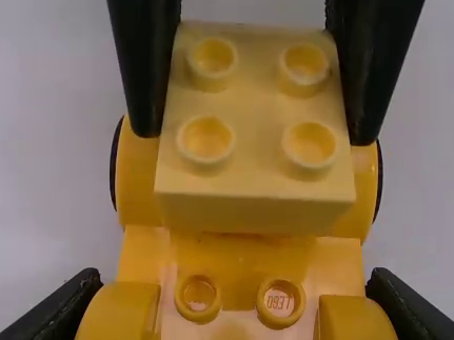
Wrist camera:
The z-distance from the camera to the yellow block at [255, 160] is 0.069 metres.
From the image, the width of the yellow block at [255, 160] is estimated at 0.032 metres.
